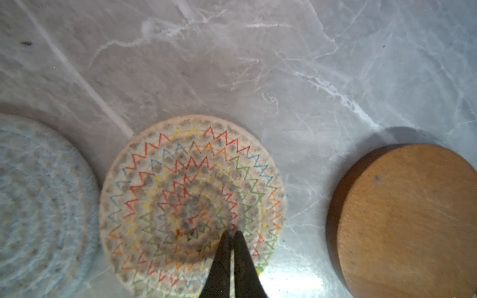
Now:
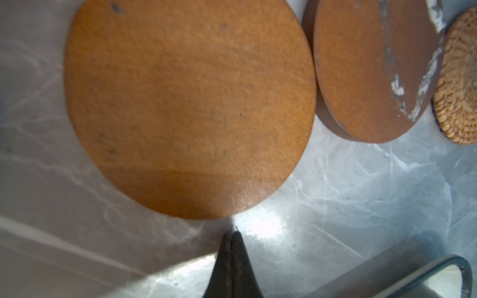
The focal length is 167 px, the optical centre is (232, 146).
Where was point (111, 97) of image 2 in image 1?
[361, 230]
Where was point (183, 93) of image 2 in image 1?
[401, 232]
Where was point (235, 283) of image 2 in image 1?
on the gripper
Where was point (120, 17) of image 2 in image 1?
[377, 183]
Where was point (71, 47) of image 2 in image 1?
[350, 198]
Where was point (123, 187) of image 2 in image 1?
[352, 288]
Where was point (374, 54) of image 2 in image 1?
out of view
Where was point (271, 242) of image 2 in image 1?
out of view
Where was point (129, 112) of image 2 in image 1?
[368, 240]
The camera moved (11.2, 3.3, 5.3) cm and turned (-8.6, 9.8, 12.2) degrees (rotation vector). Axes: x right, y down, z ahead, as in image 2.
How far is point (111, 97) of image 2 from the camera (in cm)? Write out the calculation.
Same point in image 1: (361, 230)
Lens distortion: small, but non-square pixels can throw off triangulation
Depth by eye: about 6.4 cm
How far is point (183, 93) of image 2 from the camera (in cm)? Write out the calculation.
Same point in image 1: (401, 232)
Lens distortion: small, but non-square pixels can throw off triangulation
Depth by eye: about 7.1 cm
